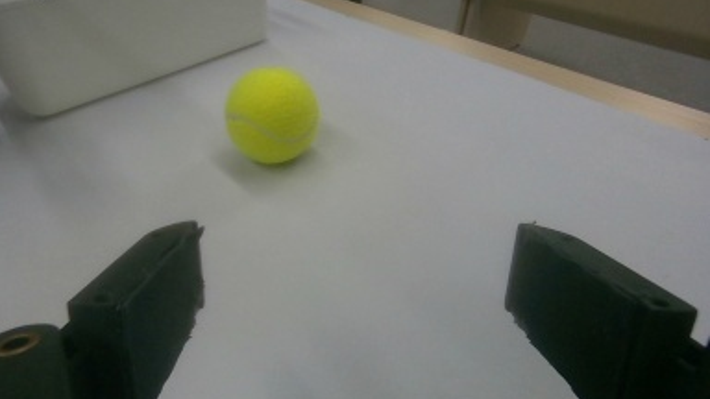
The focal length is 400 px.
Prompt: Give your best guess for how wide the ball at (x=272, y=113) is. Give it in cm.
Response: Close to 6.5cm.

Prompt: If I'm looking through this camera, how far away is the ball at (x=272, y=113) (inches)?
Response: Around 10.3in.

